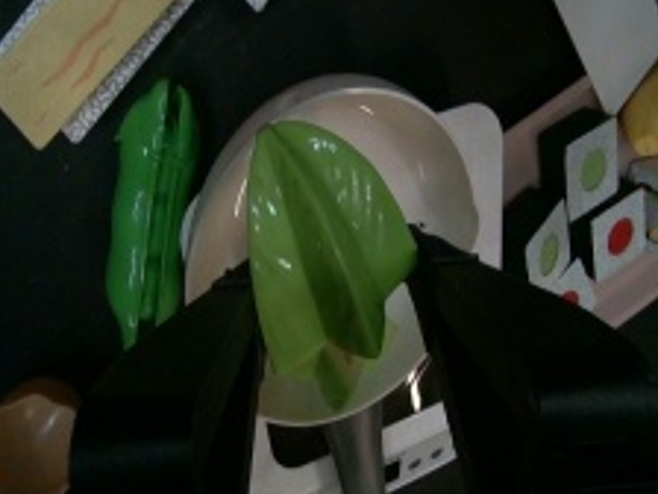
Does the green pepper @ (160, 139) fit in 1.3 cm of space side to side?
No
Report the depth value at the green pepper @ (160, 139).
18.0 cm
